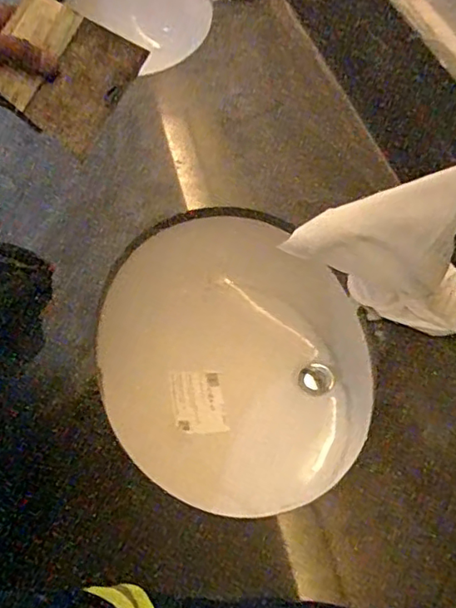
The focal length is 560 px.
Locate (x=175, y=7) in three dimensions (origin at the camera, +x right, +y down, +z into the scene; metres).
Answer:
(-0.112, -0.627, 1.193)

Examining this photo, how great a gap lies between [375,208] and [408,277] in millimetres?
104

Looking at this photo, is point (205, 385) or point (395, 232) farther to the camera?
point (205, 385)

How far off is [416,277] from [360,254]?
9.4 centimetres

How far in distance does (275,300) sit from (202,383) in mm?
169

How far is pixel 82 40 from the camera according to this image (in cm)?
44.4

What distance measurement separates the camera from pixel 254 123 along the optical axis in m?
0.964

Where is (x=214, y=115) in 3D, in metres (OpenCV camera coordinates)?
(-0.024, -0.331, 0.983)

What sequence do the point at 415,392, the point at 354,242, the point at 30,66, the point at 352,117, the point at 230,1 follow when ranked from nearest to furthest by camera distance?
the point at 30,66, the point at 354,242, the point at 415,392, the point at 352,117, the point at 230,1

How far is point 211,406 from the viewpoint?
0.812m

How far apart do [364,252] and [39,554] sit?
39.2cm

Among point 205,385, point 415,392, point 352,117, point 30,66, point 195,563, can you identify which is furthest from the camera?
point 352,117

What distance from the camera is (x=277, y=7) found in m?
1.074

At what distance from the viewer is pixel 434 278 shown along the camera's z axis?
0.637 meters

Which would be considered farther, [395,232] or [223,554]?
[395,232]

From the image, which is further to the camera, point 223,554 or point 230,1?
point 230,1

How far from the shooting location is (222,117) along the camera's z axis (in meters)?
0.981

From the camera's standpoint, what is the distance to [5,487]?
0.390 m

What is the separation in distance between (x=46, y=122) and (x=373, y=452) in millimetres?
463

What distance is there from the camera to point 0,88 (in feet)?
1.384

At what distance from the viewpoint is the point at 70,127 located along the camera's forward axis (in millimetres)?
440

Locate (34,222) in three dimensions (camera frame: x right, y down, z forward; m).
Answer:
(-0.293, -0.124, 0.839)

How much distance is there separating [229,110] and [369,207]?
526 millimetres
